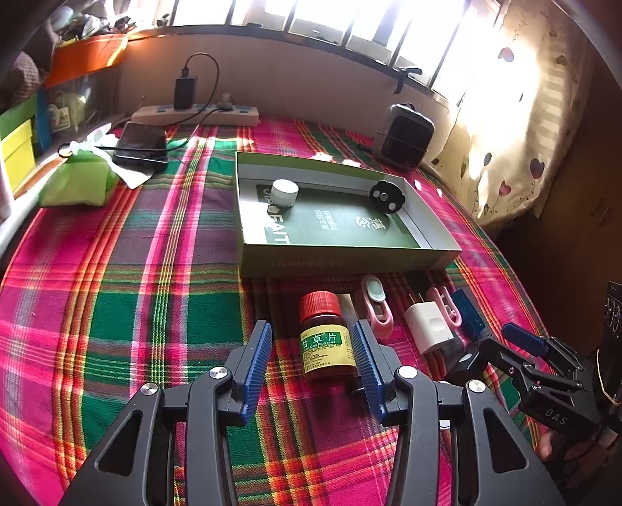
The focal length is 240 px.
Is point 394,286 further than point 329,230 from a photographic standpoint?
No

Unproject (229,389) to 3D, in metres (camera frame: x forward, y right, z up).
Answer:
(0.073, -0.028, -0.044)

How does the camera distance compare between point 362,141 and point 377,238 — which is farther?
point 362,141

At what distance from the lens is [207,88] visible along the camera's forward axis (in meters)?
0.403

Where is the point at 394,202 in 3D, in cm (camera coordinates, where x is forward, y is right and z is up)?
(29.0, 10.9, 8.0)

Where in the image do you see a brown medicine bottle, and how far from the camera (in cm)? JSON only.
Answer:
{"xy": [327, 339], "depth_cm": 13.0}

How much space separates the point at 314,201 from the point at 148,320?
8.26 inches

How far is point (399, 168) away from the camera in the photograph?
0.458m

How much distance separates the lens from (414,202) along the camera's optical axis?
1.014ft

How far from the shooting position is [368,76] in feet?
1.491

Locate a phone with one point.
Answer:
[142, 144]

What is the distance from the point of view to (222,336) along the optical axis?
0.142m

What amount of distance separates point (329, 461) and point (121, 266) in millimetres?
200

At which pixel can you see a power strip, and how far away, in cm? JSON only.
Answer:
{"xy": [194, 115], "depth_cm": 33.5}

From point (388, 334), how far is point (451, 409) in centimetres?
10.3

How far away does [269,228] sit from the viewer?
21.5cm

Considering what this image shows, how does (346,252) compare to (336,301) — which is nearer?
(336,301)

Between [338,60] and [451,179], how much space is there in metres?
0.472

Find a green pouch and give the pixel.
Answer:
(76, 183)

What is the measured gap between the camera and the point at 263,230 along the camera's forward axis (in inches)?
8.35

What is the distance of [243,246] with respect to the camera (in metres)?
0.147
